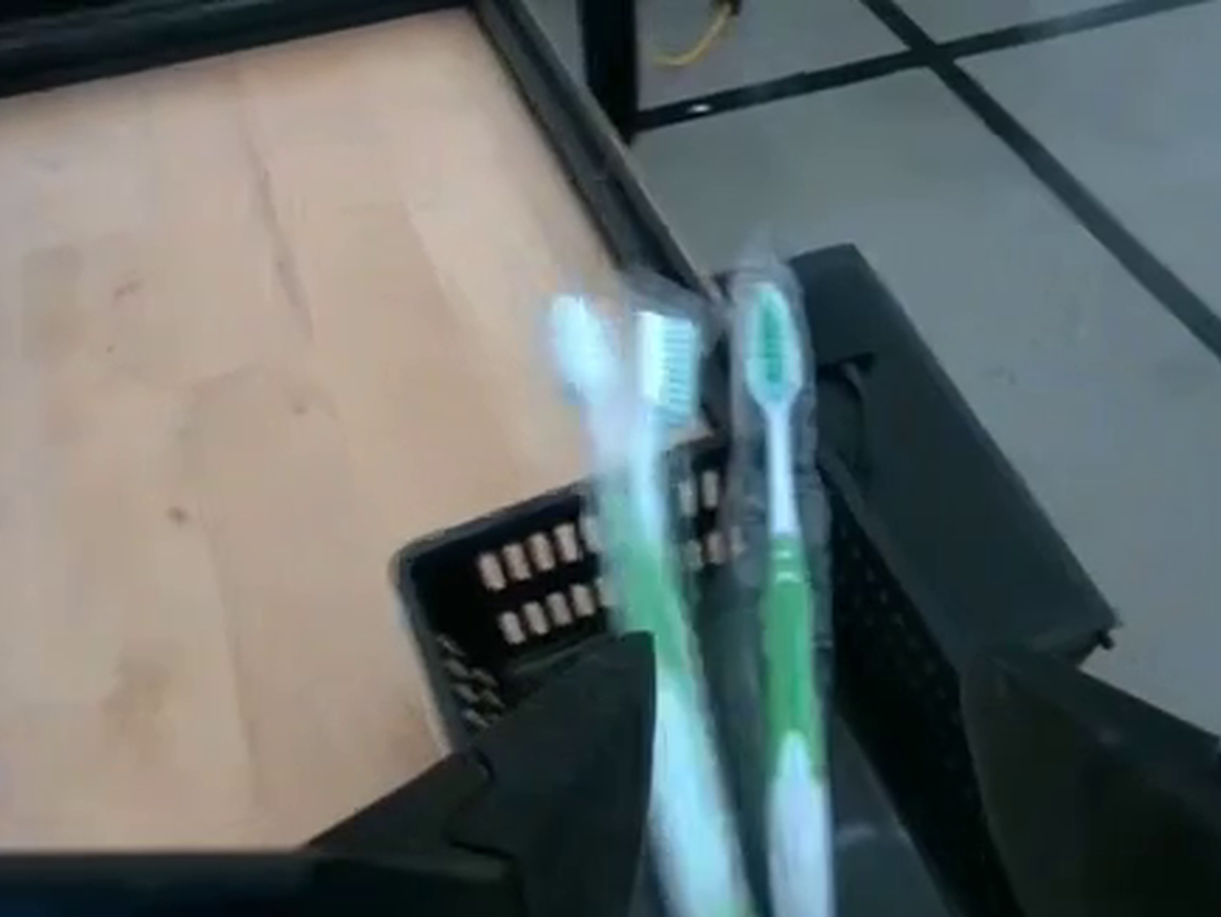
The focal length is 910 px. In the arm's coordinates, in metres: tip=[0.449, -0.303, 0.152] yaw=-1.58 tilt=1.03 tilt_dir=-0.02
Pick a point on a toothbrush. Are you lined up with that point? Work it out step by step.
Toothbrush: at (800, 825)
Spot straight below the gripper: (753, 915)
Offset right in the image ≈ 0.011 m
Offset up in the image ≈ 0.018 m
Image right, in the arm's axes = (cos(yaw), sin(yaw)) = (cos(-1.58), sin(-1.58)) = (-0.009, -1.000)
Image up, in the arm's axes = (-sin(yaw), cos(yaw)) = (1.000, -0.009)
Move = offset right * image right + offset up * image up = 0.011 * (-0.009, -1.000) + 0.018 * (1.000, -0.009) = (0.018, -0.011) m
New position = tip + move = (0.449, -0.303) + (0.018, -0.011) = (0.467, -0.314) m
Distance to move = sqrt(0.018^2 + (-0.011)^2) = 0.021 m
Lined up (within 0.02 m)? 0.021 >= 0.02, so no
